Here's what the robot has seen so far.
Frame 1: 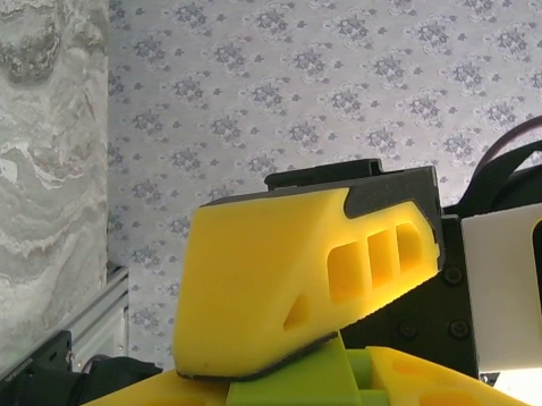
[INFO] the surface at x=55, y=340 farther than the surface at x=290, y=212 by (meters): 0.468
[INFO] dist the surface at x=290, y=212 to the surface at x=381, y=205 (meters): 0.022
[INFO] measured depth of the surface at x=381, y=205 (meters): 0.093
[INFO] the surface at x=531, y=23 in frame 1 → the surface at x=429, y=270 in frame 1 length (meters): 0.758
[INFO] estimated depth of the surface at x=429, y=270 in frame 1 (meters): 0.105
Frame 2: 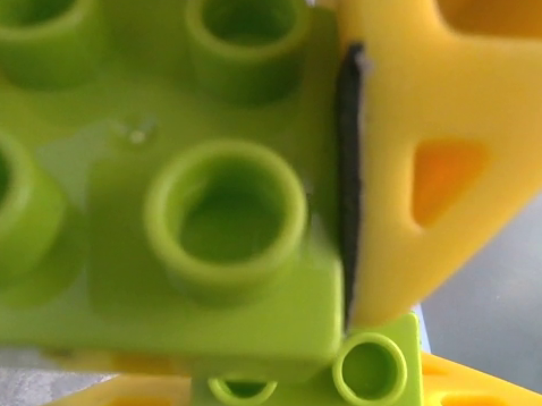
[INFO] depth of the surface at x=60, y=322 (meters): 0.029
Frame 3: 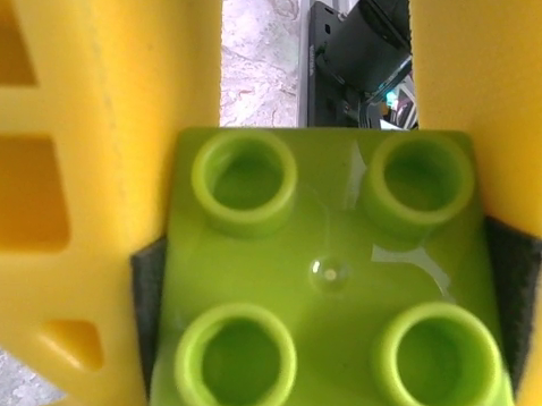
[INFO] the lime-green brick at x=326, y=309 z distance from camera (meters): 0.040
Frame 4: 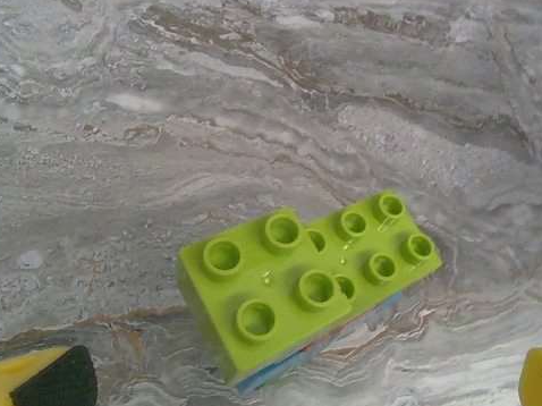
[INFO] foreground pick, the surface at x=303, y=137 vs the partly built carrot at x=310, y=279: partly built carrot at x=310, y=279
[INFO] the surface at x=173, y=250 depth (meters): 0.239
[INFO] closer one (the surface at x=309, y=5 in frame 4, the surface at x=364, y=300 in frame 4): surface at x=364, y=300 in frame 4
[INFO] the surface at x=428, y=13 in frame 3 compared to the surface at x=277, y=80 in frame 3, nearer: surface at x=428, y=13 in frame 3
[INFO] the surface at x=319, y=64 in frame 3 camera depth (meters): 0.384
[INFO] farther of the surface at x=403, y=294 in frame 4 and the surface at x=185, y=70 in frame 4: surface at x=185, y=70 in frame 4
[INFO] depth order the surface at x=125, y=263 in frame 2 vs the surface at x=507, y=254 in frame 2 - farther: surface at x=507, y=254 in frame 2
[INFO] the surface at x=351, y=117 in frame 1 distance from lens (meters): 0.731
